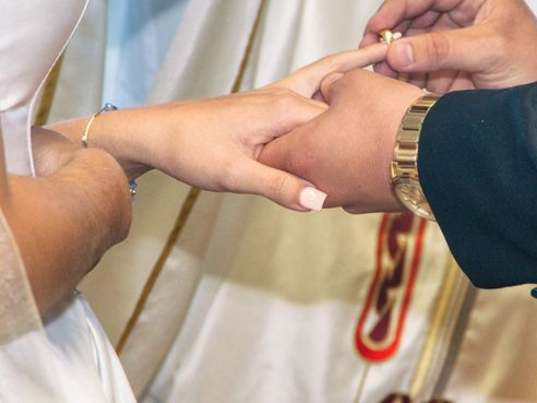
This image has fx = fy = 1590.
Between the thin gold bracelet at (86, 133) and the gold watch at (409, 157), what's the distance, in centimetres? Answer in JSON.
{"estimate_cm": 21.8}
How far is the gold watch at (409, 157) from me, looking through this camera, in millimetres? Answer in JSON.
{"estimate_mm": 841}
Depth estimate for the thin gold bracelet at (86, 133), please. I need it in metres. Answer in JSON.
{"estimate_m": 0.950}
